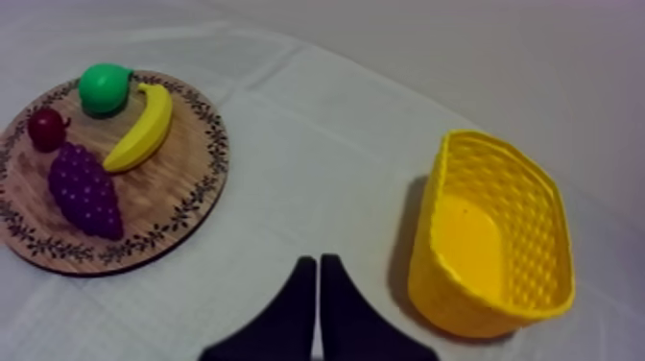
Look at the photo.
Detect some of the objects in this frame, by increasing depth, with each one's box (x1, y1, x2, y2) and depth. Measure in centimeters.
purple toy grapes: [48, 142, 124, 240], 28.8 cm
red toy cherry: [28, 108, 69, 153], 32.6 cm
round wooden board: [0, 71, 229, 277], 34.9 cm
yellow toy banana: [103, 84, 172, 173], 36.3 cm
green toy fruit: [79, 63, 131, 116], 37.0 cm
yellow plastic basket: [408, 131, 575, 338], 42.6 cm

